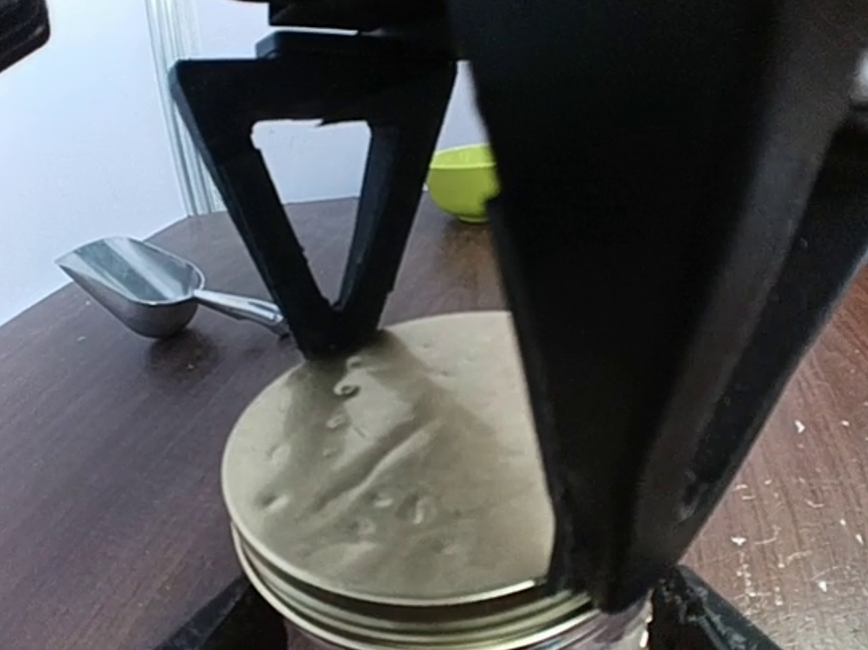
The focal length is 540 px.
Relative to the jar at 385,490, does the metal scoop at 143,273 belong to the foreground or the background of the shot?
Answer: the background
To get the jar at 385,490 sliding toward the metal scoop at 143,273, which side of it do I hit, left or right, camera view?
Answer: right
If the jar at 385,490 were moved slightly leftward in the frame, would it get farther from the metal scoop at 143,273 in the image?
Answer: no
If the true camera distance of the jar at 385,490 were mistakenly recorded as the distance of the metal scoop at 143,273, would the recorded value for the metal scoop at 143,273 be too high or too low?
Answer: too low
